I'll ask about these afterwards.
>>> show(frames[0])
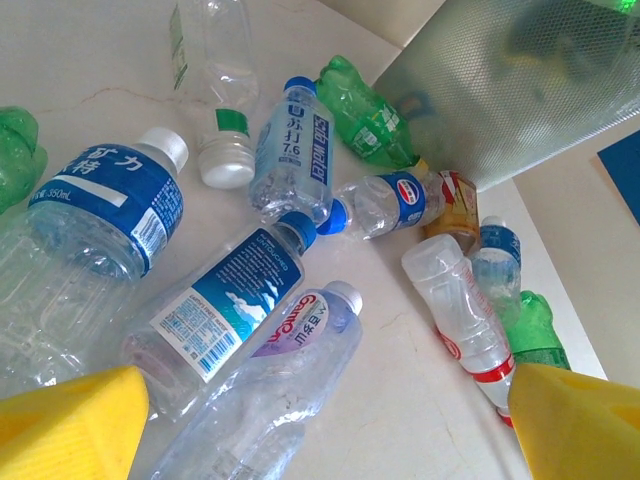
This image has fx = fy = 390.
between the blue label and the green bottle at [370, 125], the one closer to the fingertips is the blue label.
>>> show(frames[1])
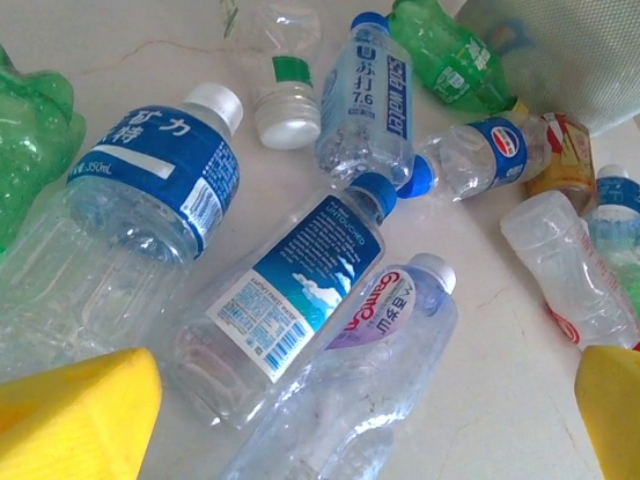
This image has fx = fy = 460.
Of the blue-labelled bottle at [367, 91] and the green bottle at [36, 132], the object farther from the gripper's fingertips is the blue-labelled bottle.
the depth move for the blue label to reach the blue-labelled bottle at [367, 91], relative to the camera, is farther
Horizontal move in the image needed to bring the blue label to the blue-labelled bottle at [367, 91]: right.
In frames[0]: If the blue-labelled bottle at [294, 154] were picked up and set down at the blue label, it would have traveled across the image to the left.
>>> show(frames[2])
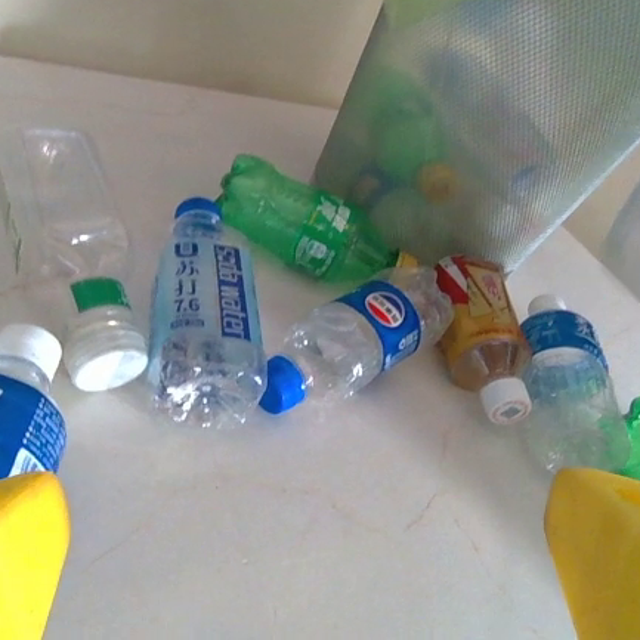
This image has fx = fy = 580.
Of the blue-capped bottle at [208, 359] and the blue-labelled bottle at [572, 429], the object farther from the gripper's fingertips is the blue-labelled bottle.
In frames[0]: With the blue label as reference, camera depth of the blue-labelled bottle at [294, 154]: farther.
